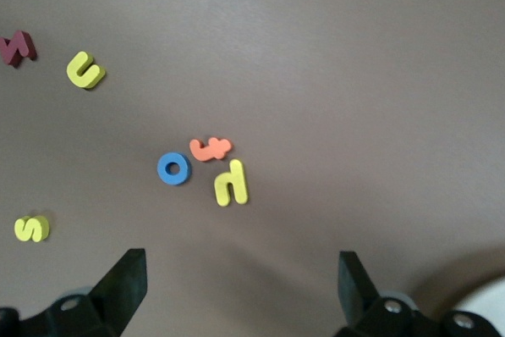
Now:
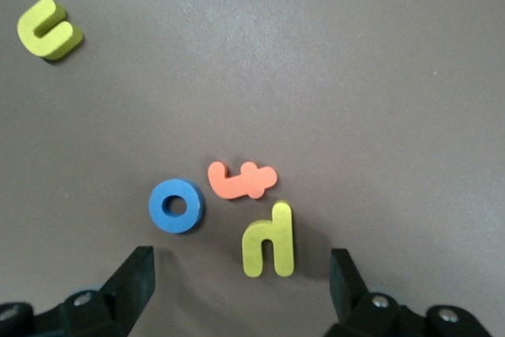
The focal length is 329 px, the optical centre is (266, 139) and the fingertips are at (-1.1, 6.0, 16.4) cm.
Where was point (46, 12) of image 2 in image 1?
[83, 60]
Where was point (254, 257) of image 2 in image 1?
[223, 194]
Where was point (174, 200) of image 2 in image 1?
[172, 165]
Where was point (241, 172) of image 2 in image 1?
[209, 144]
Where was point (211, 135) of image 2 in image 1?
[189, 123]
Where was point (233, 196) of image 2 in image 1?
[206, 158]
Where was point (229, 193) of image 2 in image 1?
[203, 157]
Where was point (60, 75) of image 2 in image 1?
[94, 97]
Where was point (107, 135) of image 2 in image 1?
[127, 131]
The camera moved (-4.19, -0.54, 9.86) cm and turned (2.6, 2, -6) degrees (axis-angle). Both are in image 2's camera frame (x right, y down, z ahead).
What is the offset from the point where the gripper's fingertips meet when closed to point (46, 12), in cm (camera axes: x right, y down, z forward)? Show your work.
In image 1: (83, 60)
Lens distortion: small
With the camera's turn undone = (83, 60) rotated by (-2.6, -2, 6) degrees = (78, 55)
Shift in y = 55 - 12 = 43 px
Pixels from centre = 55 - 139 = -84 px
Depth = (focal length · move down - pixels from centre · move ahead) / shift = (329 · (-0.54) - (-84) · 9.86) / 43 = (-177.66 - (-828.24)) / 43 = 650.58 / 43 = 15.1 cm
Right of the camera = (x - centre x) · depth / focal length = (46 - 266) · 15.1 / 329 = -10.1 cm
Down from the camera = (y - centre y) · depth / focal length = (12 - 139) · 15.1 / 329 = -5.8 cm
Offset = (right, down, depth) - fingertips = (-10.1, -5.8, 15.1) - (-1.1, 6.0, 16.4) = (-9.0, -11.8, -1.3) cm
Is that point where the fingertips would close? no
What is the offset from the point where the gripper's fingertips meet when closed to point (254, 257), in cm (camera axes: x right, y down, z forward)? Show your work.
In image 1: (223, 194)
Lens distortion: small
With the camera's turn undone = (223, 194) rotated by (-2.6, -2, 6) degrees = (204, 204)
Shift in y = 204 - 257 = -53 px
Pixels from centre = 204 - 139 = 65 px
Depth = (focal length · move down - pixels from centre · move ahead) / shift = (329 · (-0.54) - 65 · 9.86) / (-53) = (-177.66 - 640.9) / (-53) = -818.56 / (-53) = 15.4 cm
Right of the camera = (x - centre x) · depth / focal length = (254 - 266) · 15.4 / 329 = -0.6 cm
Down from the camera = (y - centre y) · depth / focal length = (257 - 139) · 15.4 / 329 = 5.5 cm
Offset = (right, down, depth) - fingertips = (-0.6, 5.5, 15.4) - (-1.1, 6.0, 16.4) = (0.5, -0.5, -1.0) cm
Is that point where the fingertips would close? yes
